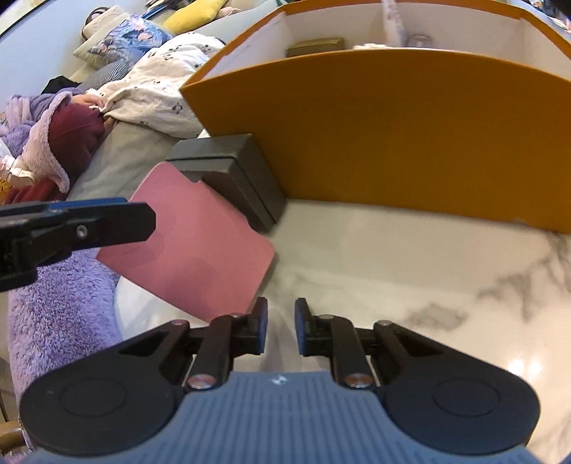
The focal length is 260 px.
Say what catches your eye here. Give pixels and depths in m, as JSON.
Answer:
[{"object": "orange box", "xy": [393, 129], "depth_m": 0.131}, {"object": "pink notebook", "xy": [193, 250], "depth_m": 0.145}, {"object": "dark grey box", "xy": [228, 161], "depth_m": 0.161}]

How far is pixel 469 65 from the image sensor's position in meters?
0.08

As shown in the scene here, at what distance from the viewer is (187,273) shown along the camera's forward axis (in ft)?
0.48

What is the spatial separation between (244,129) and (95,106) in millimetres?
742

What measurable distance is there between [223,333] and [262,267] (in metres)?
0.10

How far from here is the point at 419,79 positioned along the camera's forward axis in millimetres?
98

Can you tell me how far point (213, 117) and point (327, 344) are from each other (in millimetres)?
160

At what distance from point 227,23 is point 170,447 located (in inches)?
55.98

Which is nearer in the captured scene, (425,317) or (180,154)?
(425,317)

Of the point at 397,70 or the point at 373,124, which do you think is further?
the point at 373,124

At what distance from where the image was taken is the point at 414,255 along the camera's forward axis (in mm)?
163

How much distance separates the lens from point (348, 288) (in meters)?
0.17

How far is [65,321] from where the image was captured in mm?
167

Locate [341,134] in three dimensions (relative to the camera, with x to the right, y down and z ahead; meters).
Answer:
(0.036, -0.063, 0.150)

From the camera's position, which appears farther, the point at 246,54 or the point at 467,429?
the point at 246,54

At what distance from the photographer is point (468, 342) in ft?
0.40

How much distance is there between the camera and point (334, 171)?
0.18 meters

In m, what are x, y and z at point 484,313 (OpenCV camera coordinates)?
(0.126, 0.046, 0.125)
